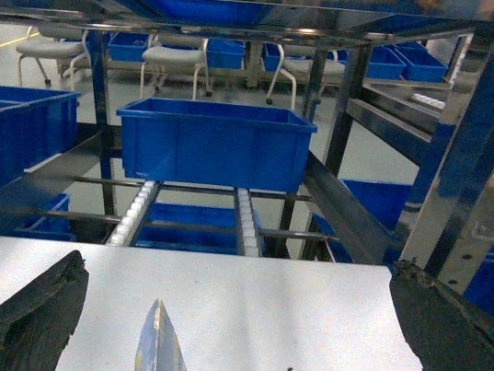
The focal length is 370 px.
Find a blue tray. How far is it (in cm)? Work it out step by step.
Location: (176, 140)
Edges: (122, 135), (307, 151)
Size in pixels = sqrt((307 - 122)^2 + (151 - 135)^2) = 186 px
Actual size ≈ 44.2 cm
Distance = focal length * actual size / size in pixels = 370 * 44.2 / 186 = 87.9 cm
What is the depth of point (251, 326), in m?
0.395
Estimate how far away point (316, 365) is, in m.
0.360
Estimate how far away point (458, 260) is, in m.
0.518
